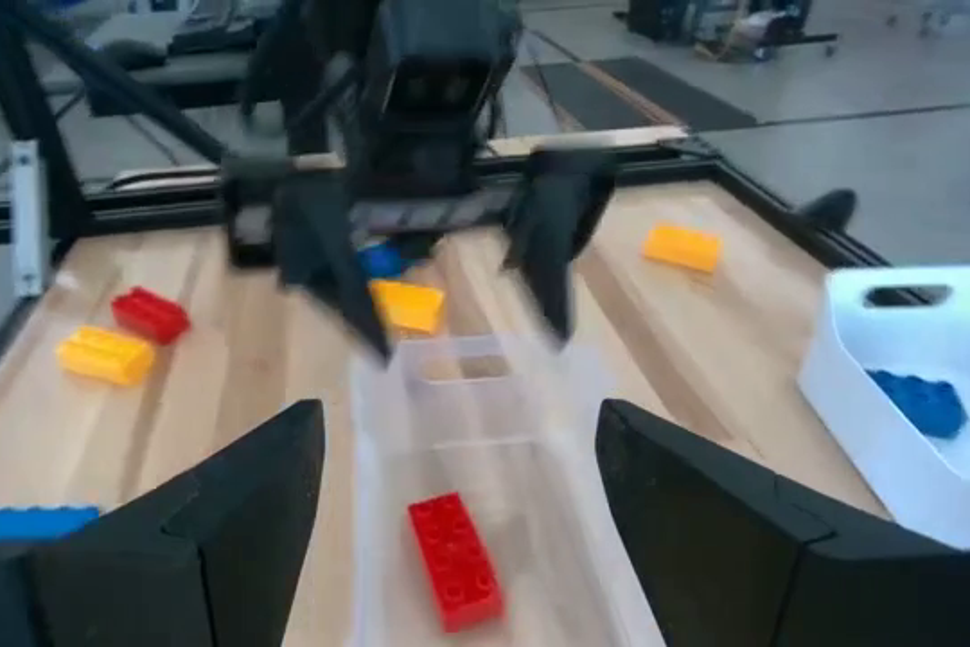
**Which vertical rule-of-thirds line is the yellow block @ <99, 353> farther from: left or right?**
Right

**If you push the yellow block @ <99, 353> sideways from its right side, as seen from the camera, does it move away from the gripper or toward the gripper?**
Away from the gripper

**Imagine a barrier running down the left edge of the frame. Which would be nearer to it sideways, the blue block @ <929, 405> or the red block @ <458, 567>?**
The red block

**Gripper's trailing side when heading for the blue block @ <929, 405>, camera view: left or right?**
Left

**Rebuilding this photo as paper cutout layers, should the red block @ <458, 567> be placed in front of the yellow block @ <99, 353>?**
Yes

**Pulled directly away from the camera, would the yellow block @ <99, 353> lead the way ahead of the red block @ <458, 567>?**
Yes

